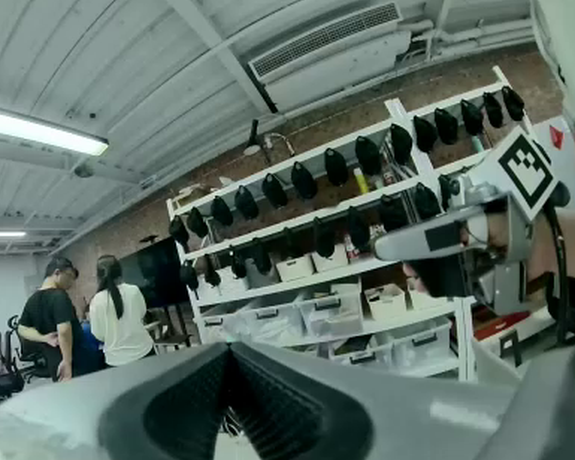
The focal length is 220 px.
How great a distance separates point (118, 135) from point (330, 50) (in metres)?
2.100

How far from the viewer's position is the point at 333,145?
1477mm

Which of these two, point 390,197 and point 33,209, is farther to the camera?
point 33,209

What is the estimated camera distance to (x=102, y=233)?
2803 mm

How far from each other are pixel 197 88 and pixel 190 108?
0.248m

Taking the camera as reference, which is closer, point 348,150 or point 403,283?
point 348,150

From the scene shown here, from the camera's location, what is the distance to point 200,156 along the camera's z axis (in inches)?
90.04

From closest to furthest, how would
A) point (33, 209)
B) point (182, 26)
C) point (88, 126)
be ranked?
point (182, 26)
point (88, 126)
point (33, 209)

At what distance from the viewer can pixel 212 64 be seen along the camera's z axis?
4.979ft

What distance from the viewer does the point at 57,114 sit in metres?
1.110

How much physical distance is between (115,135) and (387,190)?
2.443m

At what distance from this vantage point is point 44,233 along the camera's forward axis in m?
2.535

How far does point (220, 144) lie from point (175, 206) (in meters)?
0.859

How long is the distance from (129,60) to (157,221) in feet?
6.266

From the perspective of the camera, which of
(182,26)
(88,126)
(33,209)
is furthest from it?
(33,209)

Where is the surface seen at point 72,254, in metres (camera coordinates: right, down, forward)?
(-4.072, 0.517, 3.057)

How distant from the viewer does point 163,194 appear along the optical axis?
2.503m

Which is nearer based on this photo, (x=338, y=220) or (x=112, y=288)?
(x=112, y=288)

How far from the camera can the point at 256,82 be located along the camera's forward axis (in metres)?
1.763

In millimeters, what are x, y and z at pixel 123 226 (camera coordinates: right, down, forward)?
(-2348, -50, 2686)

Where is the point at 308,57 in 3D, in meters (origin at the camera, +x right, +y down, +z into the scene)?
(0.224, -1.258, 1.475)

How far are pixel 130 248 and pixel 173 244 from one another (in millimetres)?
1270

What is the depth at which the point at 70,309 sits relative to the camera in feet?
3.513
